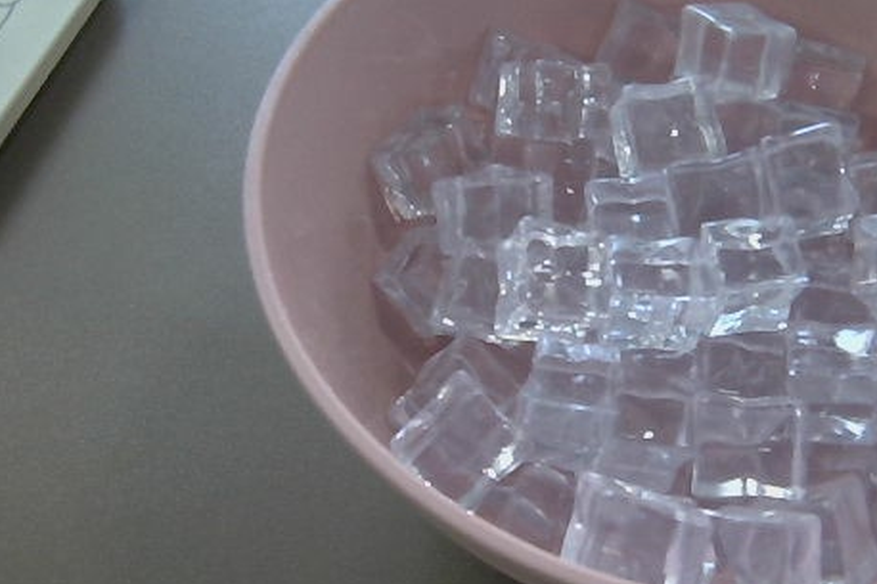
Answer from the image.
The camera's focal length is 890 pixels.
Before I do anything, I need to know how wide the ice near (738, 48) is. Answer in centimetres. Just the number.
3.6

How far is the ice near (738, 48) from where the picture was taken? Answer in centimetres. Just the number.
27.8

